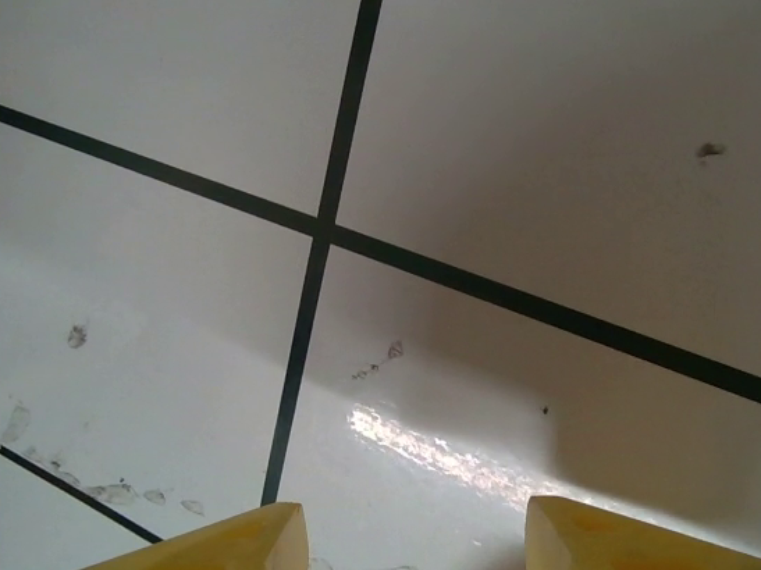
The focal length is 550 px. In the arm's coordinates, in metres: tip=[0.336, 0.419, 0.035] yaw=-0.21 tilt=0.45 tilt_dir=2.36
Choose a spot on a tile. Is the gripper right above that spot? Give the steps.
Tile: at (536, 121)
Spot straight below the gripper: (449, 475)
Offset right in the image ≈ 0.016 m
Offset up in the image ≈ 0.066 m
Image right, in the arm's axes = (cos(yaw), sin(yaw)) = (cos(-0.21), sin(-0.21)) = (0.978, -0.208)
Image up, in the arm's axes = (-sin(yaw), cos(yaw)) = (0.208, 0.978)
Move = offset right × image right + offset up × image up = 0.016 × (0.978, -0.208) + 0.066 × (0.208, 0.978) = (0.029, 0.061) m
Goal = tip + move = (0.336, 0.419) + (0.029, 0.061) = (0.365, 0.480) m
Length of the move = √(0.029² + 0.061²) = 0.068 m
Lined up (within 0.02 m)? 0.068 ≥ 0.02, so no
